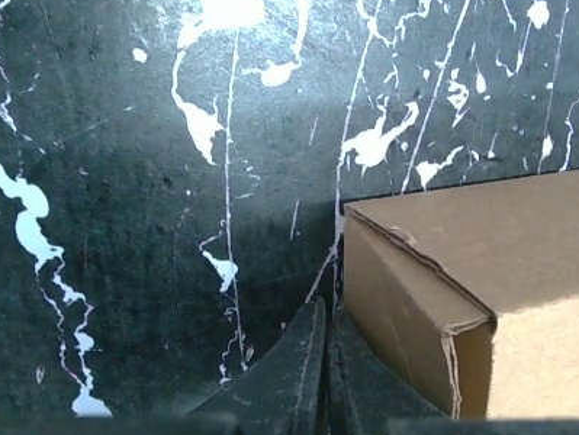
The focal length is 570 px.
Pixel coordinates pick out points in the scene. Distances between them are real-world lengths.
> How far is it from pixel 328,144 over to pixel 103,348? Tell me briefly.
Roughly 2.8 inches.
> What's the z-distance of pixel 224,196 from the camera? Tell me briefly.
Maybe 5.2 inches.
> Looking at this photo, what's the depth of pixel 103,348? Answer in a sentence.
It's about 5.2 inches away.
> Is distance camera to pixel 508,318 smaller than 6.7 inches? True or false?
True
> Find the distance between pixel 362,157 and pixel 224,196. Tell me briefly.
roughly 1.4 inches
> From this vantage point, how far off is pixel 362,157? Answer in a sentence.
Its depth is about 5.5 inches.
